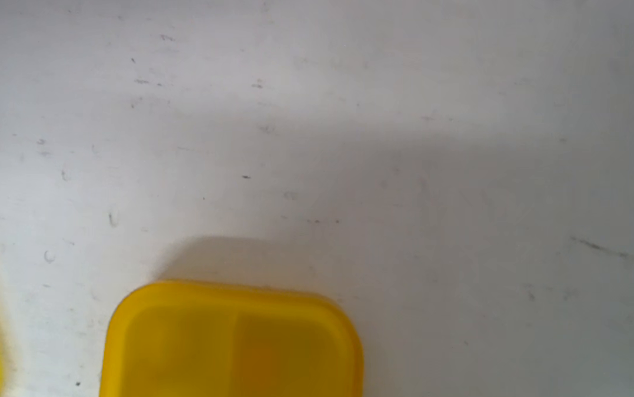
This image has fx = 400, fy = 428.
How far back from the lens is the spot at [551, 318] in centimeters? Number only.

12.5

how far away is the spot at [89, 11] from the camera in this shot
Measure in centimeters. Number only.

12.3

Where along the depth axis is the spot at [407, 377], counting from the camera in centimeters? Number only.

12.3

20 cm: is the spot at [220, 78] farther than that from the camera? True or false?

false

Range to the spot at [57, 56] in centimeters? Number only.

12.2

